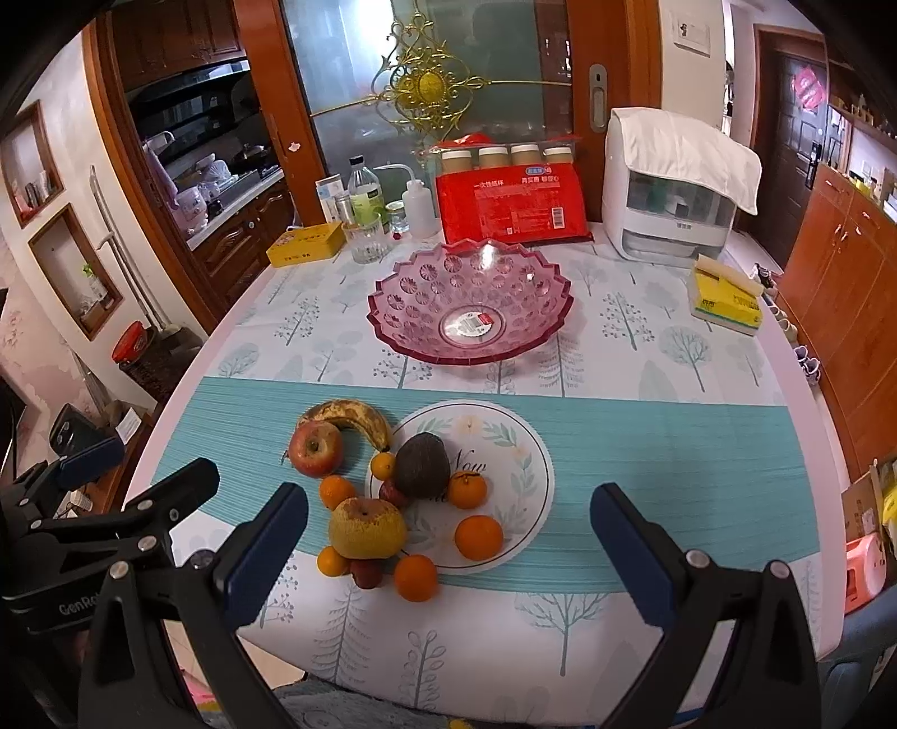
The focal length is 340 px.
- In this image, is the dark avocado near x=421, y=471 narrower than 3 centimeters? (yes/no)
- no
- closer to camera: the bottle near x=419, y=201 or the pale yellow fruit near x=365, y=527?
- It's the pale yellow fruit.
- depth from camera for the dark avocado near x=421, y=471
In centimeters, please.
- I'd say 31.6 centimeters.
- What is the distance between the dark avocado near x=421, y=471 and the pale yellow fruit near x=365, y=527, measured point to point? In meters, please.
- About 0.076 meters.
